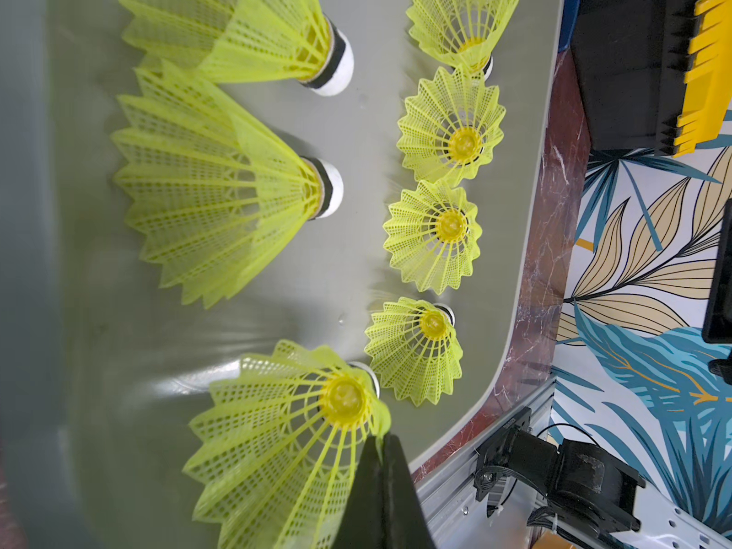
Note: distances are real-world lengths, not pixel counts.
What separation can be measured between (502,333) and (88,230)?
0.24 meters

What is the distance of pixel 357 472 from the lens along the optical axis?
0.08 metres

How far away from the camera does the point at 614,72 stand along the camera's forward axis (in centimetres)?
43.4

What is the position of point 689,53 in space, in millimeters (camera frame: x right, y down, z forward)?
(390, -250, 350)

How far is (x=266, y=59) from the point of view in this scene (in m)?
0.10

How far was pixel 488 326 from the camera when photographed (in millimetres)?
241

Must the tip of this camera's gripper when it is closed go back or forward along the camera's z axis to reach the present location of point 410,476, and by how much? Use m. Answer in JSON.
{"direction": "back", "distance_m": 0.021}

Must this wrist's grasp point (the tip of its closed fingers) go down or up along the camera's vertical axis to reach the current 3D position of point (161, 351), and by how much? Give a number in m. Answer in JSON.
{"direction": "up", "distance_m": 0.023}

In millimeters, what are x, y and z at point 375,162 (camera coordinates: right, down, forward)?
(6, -63, 185)

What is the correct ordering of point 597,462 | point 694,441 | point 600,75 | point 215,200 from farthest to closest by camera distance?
point 694,441 → point 600,75 → point 597,462 → point 215,200

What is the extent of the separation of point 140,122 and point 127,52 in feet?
0.06

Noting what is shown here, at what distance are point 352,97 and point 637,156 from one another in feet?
2.41

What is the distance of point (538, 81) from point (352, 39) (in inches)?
5.81

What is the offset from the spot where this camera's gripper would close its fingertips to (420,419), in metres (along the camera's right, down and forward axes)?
(0.028, 0.032, 0.088)

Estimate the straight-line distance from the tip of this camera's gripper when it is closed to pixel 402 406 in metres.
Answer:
0.10

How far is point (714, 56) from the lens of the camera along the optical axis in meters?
0.36

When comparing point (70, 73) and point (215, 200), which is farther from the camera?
point (215, 200)

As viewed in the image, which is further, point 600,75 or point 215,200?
point 600,75

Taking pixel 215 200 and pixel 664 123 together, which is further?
pixel 664 123

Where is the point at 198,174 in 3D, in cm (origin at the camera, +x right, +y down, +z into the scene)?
(-6.2, -3.5, 11.7)

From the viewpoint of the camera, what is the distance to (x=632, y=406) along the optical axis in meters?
0.60

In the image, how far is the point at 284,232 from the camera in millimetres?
99

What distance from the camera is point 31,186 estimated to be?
90 millimetres

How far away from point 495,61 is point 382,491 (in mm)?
280

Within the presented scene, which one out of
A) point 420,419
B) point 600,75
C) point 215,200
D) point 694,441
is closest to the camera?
point 215,200

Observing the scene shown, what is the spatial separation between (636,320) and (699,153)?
1.032 ft

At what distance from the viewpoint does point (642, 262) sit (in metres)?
0.59
